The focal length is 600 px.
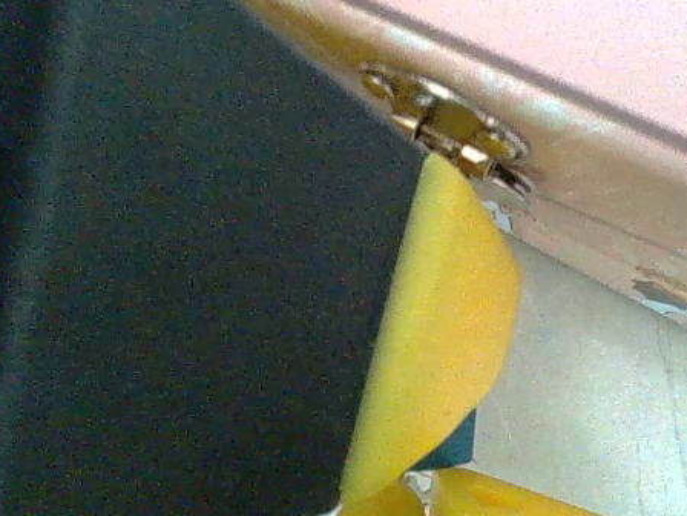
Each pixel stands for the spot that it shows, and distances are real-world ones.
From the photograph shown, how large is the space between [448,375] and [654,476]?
0.309 feet

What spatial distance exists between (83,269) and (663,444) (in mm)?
131

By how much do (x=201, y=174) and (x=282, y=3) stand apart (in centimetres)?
3.7

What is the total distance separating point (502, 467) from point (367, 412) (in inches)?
3.68

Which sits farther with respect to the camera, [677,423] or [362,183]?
[677,423]

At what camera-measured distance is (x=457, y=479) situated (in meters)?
0.08

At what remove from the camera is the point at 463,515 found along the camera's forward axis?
2.89 inches

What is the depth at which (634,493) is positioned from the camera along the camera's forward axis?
0.13 m

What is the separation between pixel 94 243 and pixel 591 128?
4.8 cm

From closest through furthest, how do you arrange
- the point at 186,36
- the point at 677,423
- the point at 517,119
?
the point at 186,36 → the point at 517,119 → the point at 677,423

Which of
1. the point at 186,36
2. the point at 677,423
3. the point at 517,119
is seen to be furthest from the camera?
the point at 677,423

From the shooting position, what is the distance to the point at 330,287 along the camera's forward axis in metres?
0.05

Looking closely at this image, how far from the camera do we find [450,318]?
6.2 centimetres

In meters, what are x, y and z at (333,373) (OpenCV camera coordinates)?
(-0.001, 0.011, 0.056)

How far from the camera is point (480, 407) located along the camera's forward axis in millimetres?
141

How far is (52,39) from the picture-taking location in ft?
0.14

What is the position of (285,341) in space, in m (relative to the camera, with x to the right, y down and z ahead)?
(-0.005, 0.007, 0.053)

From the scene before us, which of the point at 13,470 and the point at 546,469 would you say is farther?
the point at 546,469

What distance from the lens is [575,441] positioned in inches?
5.32

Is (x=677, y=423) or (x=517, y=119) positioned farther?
(x=677, y=423)

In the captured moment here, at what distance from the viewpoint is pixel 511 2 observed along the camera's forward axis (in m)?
0.06

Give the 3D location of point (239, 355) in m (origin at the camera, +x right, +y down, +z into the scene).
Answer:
(-0.009, 0.008, 0.052)
